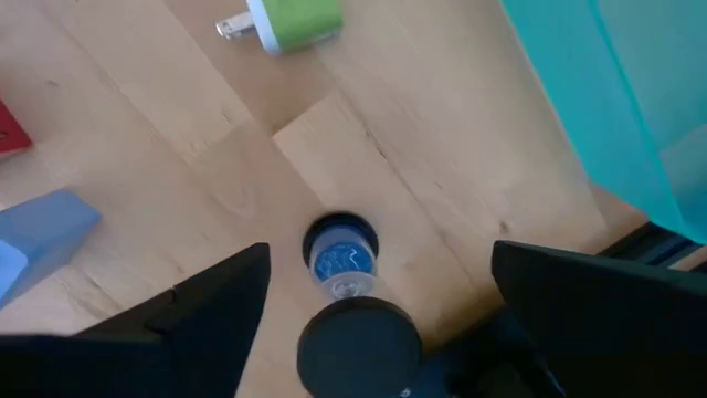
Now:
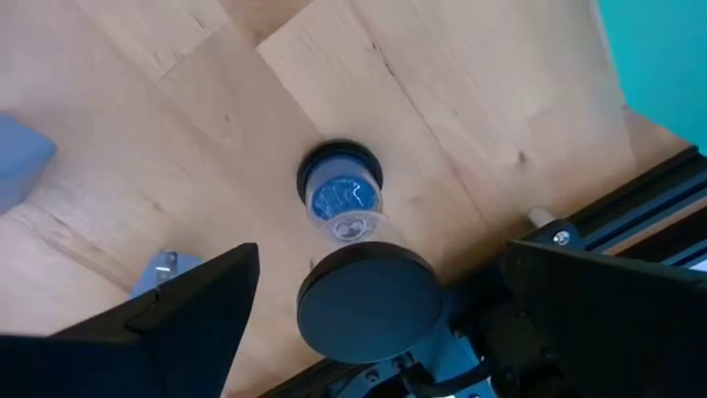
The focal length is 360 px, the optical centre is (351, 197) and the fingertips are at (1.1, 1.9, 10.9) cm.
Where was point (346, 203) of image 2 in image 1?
[344, 267]
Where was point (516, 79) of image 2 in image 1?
[489, 158]
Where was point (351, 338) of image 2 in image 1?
[344, 382]
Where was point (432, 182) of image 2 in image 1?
[423, 249]
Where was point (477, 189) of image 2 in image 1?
[465, 254]
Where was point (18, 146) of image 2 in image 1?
[72, 216]
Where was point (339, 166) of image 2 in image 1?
[339, 234]
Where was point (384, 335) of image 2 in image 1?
[373, 380]
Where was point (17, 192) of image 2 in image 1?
[65, 255]
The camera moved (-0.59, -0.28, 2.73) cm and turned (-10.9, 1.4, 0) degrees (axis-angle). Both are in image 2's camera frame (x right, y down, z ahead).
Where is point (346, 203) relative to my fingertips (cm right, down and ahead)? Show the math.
Same point in image 1: (344, 267)
Lens distortion: small, but the point shifts too little to triangulate reliably
Depth by eye ≈ 16.7 cm
Right of the camera = (x − centre x) × depth / focal length = (346 − 351) × 16.7 / 360 = -0.2 cm
Down from the camera = (y − centre y) × depth / focal length = (203 − 197) × 16.7 / 360 = 0.3 cm
Offset = (right, down, depth) − fingertips = (-0.2, 0.3, 16.7) − (1.1, 1.9, 10.9) = (-1.3, -1.6, 5.8) cm
Between the fingers? no
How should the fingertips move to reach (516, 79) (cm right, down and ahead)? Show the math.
Same point in image 1: (489, 158)
Lens distortion: small
Without the rotation = (489, 158) rotated by (10.9, -1.4, 0) degrees = (484, 87)
Parallax in x = 484 − 516 = -32 px
Pixels from centre = 484 − 351 = 133 px
Depth = (focal length × move right − pixels from centre × move ahead) / parallax = (360 × (-0.59) − 133 × 2.73) / (-32) = (-212.4 − 363.09) / (-32) = -575.49 / (-32) = 18.0 cm
Right of the camera = (x − centre x) × depth / focal length = (516 − 351) × 18.0 / 360 = 8.2 cm
Down from the camera = (y − centre y) × depth / focal length = (79 − 197) × 18.0 / 360 = -5.9 cm
Offset = (right, down, depth) − fingertips = (8.2, -5.9, 18.0) − (1.1, 1.9, 10.9) = (7.1, -7.8, 7.1) cm
Between the fingers? no
